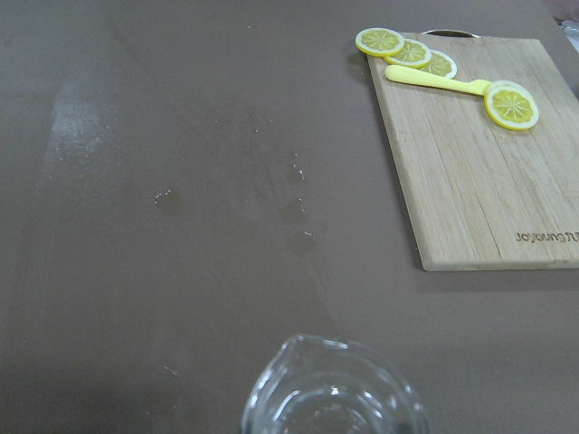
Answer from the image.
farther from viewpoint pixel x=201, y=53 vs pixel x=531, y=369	pixel x=201, y=53
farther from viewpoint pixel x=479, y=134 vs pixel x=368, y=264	pixel x=479, y=134
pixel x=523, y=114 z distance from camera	45.1 cm
